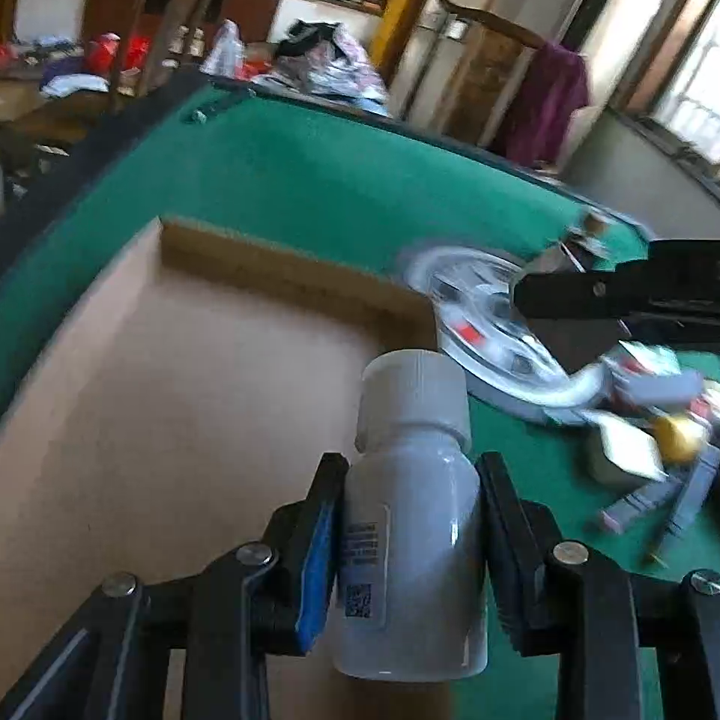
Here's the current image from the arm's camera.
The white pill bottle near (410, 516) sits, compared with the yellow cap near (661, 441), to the left in the photo.
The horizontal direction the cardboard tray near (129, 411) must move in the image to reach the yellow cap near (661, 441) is right.
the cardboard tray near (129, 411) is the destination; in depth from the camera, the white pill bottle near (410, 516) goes farther
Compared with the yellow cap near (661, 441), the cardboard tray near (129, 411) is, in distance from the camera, closer.
